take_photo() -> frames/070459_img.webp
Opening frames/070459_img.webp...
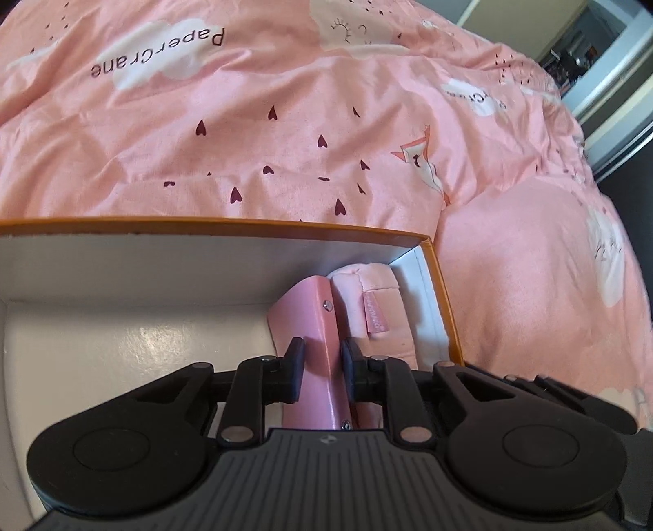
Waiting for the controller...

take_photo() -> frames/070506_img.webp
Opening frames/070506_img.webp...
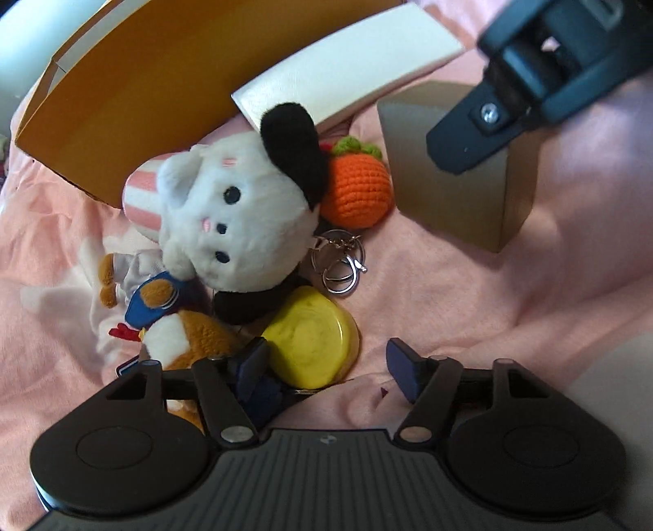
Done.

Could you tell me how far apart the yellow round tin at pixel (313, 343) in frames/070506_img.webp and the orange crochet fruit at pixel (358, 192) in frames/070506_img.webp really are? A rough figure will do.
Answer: ~74 millimeters
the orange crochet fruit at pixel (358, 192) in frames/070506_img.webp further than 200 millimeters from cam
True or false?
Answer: false
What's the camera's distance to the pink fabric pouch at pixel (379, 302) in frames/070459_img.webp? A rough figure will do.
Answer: ~151 millimeters
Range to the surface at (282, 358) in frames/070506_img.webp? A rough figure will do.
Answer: ~147 millimeters
